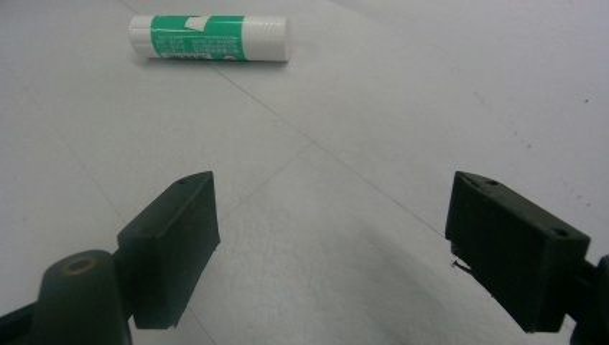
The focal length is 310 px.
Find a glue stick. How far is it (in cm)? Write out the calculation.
Position in the image: (216, 38)
Edges: (129, 35), (289, 39)
Apparent size = sqrt((289 - 129)**2 + (39 - 35)**2) = 160 px
Actual size ~ 9.8 cm
Distance = focal length * actual size / apparent size = 310 * 9.8 / 160 = 19.0 cm
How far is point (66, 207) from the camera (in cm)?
15.1
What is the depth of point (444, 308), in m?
0.119
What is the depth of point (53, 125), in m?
0.179
